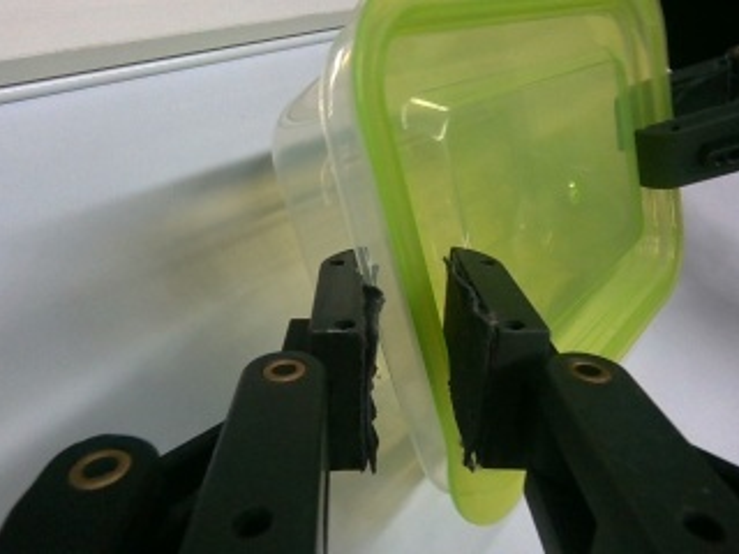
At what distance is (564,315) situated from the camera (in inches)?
7.84

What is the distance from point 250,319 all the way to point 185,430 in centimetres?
3.6

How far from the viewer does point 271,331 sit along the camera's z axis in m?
0.15

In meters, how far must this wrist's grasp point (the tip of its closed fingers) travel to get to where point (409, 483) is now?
0.06

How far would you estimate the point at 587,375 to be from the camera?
0.236 feet

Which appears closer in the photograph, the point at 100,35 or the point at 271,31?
the point at 100,35

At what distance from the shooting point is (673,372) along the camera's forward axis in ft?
0.72

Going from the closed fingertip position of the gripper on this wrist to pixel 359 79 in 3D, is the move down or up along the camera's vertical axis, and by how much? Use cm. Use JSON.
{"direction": "up", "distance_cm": 4.3}

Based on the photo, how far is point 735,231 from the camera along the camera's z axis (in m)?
0.32

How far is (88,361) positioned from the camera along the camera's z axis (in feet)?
0.40

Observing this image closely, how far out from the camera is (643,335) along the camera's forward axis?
0.22 m

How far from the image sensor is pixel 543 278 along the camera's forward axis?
0.19m

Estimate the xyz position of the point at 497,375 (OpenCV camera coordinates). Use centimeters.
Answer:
(2.0, 1.5, 7.7)

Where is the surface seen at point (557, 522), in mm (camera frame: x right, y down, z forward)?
(25, 33, 67)

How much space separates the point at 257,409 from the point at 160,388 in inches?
2.96

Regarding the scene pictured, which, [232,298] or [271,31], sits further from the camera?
[271,31]

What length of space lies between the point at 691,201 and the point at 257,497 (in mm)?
345

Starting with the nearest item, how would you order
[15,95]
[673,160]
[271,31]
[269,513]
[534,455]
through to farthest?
[269,513], [534,455], [15,95], [673,160], [271,31]

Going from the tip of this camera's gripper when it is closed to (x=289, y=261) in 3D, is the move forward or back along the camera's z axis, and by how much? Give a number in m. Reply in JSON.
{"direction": "forward", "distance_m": 0.048}

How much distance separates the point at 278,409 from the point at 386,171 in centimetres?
4.8

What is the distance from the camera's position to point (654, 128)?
0.18 meters

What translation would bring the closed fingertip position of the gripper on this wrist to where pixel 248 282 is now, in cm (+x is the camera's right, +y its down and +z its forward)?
(-4.4, -0.6, 3.8)

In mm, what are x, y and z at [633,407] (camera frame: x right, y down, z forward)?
(33, 16, 64)

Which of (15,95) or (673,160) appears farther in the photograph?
(673,160)

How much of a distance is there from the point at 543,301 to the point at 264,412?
0.500ft

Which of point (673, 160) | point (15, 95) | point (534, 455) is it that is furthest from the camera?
point (673, 160)
